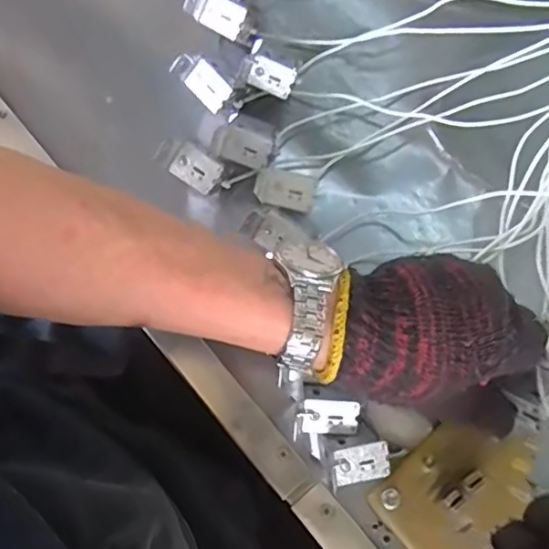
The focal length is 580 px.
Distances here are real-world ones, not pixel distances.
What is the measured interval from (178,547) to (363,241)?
0.786ft

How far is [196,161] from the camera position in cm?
37.5

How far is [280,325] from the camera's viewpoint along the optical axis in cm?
29.2

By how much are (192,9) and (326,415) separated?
295 millimetres

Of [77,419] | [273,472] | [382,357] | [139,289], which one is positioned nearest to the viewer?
[139,289]

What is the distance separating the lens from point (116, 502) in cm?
35.7

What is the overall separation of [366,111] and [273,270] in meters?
0.208

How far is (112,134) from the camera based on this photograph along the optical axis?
1.539 feet

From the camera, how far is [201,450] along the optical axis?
17.31 inches

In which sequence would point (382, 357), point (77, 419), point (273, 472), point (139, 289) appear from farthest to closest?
point (77, 419) → point (273, 472) → point (382, 357) → point (139, 289)

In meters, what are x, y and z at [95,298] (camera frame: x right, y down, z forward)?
(-0.082, 0.011, 0.265)

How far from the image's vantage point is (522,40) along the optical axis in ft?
1.437

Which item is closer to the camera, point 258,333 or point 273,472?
point 258,333

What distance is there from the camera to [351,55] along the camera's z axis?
460 mm

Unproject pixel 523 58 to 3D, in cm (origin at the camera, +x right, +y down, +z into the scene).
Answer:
(18.5, -16.0, 43.1)

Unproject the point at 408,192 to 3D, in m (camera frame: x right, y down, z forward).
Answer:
(0.097, -0.059, 0.421)

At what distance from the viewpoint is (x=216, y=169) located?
0.374 meters

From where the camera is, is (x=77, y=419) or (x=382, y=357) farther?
(x=77, y=419)

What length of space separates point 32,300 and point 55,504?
0.502ft

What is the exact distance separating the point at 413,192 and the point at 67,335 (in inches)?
11.09

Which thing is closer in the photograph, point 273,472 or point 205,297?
point 205,297

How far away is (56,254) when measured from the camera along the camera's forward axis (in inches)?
9.93

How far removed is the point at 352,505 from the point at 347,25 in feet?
1.231
